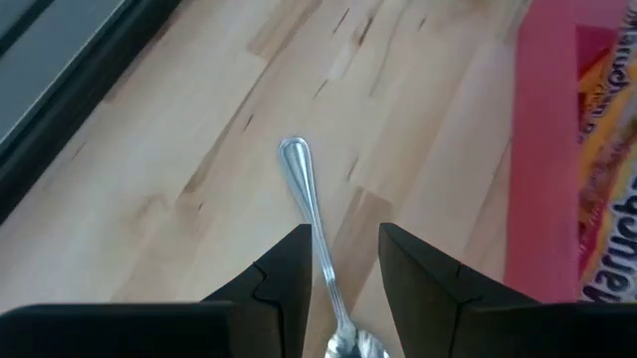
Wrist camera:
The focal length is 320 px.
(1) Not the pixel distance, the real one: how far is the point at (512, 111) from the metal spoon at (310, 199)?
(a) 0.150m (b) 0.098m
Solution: (a)
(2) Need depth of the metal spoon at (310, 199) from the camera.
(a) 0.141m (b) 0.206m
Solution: (b)
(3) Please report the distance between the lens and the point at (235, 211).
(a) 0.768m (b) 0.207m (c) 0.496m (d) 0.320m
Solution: (b)
